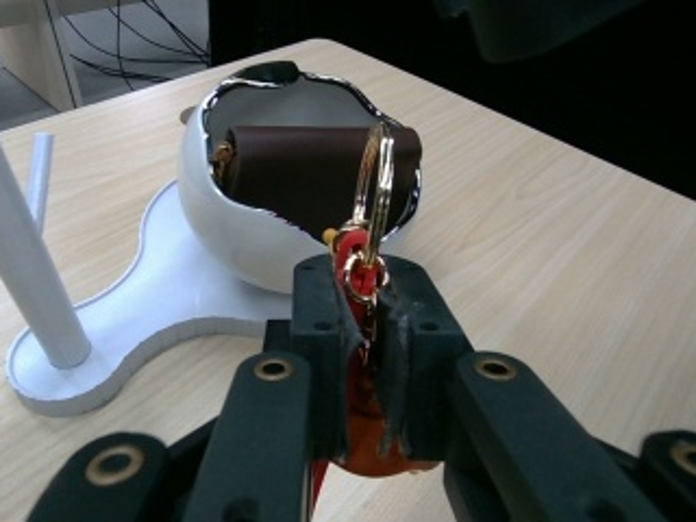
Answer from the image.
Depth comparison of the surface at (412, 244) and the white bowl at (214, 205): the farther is the surface at (412, 244).
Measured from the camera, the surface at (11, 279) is 181 mm away.
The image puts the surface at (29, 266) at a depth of 179 mm.
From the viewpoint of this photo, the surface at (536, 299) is 326 mm away.
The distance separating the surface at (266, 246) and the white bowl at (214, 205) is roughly 31 mm.
